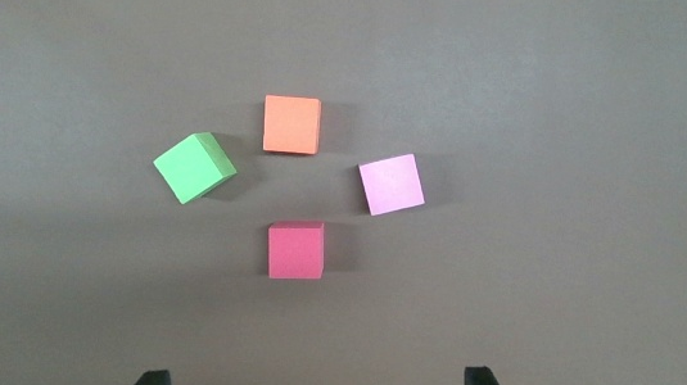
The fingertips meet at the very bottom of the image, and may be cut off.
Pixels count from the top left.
Measured in the wrist cam image, the green block at x=197, y=166's vertical distance from the end effector's aim line is 2 inches up.
Along where the gripper points, the separation between its tips and the pink block at x=295, y=243 is 16 inches.
The hand-frame displacement from the fingertips to the orange block at x=290, y=116 is 2 inches left, 4 inches up and 16 inches forward.
The forward distance from the fingertips along the tool axis to the green block at x=197, y=166 is 16 inches.
